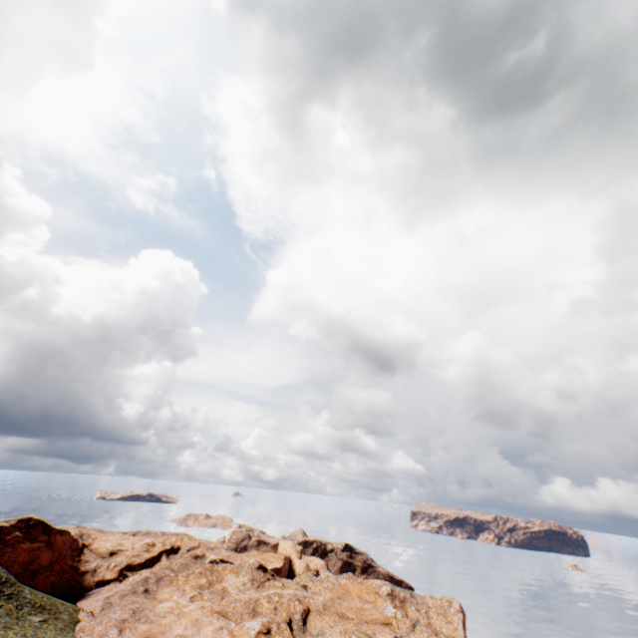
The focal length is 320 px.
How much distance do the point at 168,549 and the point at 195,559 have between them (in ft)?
36.8

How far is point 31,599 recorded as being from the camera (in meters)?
31.3

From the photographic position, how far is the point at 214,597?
145 ft

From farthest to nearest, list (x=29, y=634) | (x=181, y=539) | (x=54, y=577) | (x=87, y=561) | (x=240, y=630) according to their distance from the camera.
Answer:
(x=181, y=539), (x=87, y=561), (x=54, y=577), (x=240, y=630), (x=29, y=634)

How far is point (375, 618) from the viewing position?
4100 centimetres

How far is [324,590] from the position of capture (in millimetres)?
47906

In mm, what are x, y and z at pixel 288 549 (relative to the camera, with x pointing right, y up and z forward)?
(-7583, -57558, 79562)

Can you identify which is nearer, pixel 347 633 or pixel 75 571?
pixel 347 633

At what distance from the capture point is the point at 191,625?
109 ft

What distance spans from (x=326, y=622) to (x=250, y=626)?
934cm

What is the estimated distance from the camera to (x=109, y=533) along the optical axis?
7081 cm

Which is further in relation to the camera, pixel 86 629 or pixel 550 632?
pixel 550 632

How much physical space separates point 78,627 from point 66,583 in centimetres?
2038

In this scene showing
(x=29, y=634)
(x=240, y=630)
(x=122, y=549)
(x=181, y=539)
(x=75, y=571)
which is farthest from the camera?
(x=181, y=539)

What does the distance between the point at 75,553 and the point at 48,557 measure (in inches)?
385

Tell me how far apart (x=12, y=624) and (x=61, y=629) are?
4486 mm

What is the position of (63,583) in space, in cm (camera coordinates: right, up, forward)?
(-3527, -3651, 4400)

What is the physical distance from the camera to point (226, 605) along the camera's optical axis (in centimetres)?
4062

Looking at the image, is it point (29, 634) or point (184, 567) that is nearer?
point (29, 634)

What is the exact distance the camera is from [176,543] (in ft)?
220

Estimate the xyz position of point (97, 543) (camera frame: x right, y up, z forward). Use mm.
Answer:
(-42653, -43228, 61344)

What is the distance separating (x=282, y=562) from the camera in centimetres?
7019

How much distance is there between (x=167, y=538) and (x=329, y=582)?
40569mm
